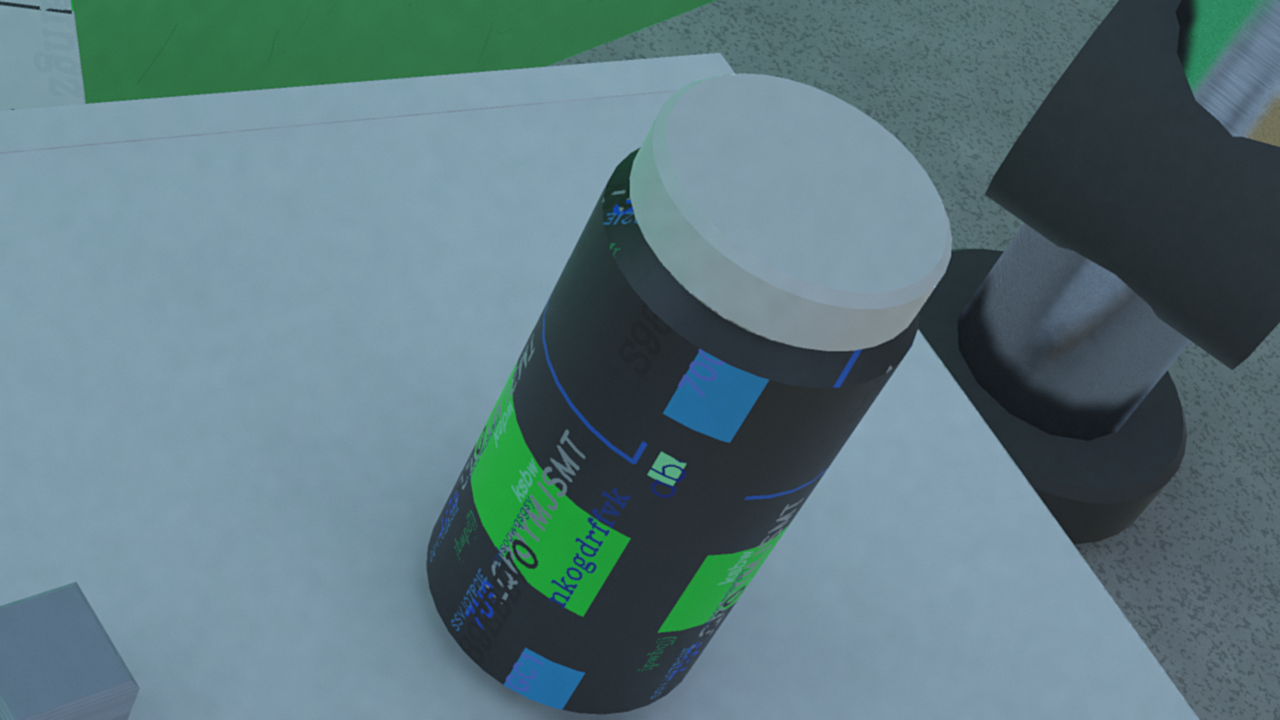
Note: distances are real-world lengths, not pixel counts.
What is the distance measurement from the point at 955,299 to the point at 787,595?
0.416 metres

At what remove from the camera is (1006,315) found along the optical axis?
2.795ft

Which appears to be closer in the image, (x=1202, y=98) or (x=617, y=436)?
(x=617, y=436)

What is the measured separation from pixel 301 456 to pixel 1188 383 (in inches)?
23.60

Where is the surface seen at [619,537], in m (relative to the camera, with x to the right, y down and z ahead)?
(-0.004, 0.034, 0.411)

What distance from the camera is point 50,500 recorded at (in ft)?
1.454

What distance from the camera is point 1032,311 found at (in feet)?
2.753

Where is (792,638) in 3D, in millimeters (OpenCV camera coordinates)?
(35, 63, 494)

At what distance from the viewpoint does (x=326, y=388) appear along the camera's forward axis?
492 millimetres

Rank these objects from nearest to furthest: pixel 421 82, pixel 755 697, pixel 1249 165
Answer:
pixel 755 697
pixel 421 82
pixel 1249 165

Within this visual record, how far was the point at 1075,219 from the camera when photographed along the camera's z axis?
2.612ft

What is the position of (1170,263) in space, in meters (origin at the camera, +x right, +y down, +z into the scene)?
(0.191, -0.035, 0.783)

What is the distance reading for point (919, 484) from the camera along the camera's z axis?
0.545 meters

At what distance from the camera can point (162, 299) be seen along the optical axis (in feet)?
1.612

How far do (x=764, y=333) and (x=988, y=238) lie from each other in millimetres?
641

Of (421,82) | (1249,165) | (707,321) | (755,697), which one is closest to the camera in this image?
(707,321)

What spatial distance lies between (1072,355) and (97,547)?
1.593 ft

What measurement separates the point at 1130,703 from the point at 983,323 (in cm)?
35.7

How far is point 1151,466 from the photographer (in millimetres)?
875

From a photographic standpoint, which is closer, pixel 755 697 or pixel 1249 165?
pixel 755 697

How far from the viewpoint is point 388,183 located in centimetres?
54.6

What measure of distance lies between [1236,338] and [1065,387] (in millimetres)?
80

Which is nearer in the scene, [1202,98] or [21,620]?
[21,620]
